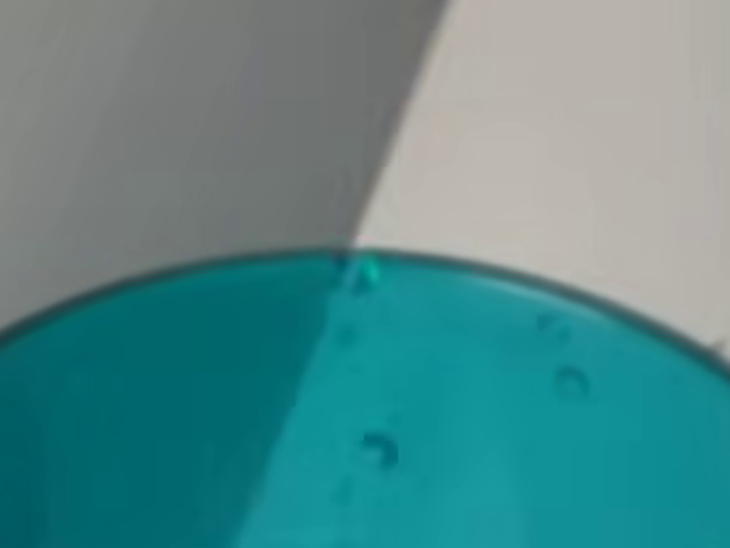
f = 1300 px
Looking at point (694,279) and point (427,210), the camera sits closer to point (694,279).
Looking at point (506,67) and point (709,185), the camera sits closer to point (709,185).
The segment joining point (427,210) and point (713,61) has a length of 0.08 metres.
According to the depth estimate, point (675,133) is 0.34 metres from the camera.
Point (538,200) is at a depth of 0.35 metres.
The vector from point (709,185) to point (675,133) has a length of 0.02 metres.
